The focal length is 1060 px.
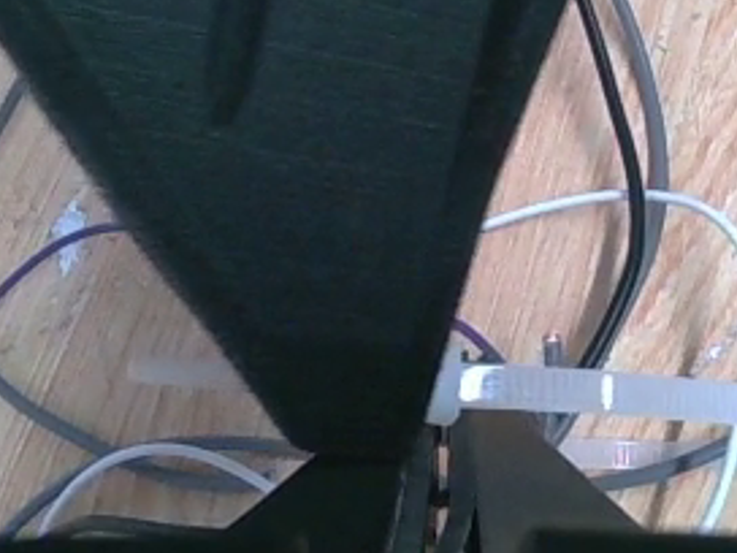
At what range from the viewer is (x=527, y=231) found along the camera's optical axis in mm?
195

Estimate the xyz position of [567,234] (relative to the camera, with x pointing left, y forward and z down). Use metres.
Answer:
(-0.037, 0.193, -0.008)

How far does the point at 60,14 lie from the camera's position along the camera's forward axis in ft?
0.221

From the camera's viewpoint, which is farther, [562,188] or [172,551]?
[562,188]

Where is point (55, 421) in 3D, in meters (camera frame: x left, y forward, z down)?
(0.060, 0.209, 0.028)

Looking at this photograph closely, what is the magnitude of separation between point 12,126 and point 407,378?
0.173 meters

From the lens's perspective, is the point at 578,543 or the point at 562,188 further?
the point at 562,188

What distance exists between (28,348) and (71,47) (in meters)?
0.159

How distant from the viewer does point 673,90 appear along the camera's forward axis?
196 millimetres

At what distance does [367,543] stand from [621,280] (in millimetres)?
107

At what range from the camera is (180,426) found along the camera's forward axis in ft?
0.663

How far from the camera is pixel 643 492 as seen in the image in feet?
0.563

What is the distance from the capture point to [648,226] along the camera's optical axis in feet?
0.612

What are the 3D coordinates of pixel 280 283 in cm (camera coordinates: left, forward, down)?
(0.7, 8.5, 0.1)

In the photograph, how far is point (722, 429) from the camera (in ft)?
0.564

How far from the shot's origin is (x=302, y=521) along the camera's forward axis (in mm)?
86

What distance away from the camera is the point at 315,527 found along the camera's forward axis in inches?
3.31

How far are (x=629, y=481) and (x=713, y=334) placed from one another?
29 mm

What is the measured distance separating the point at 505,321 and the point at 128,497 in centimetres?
7.7
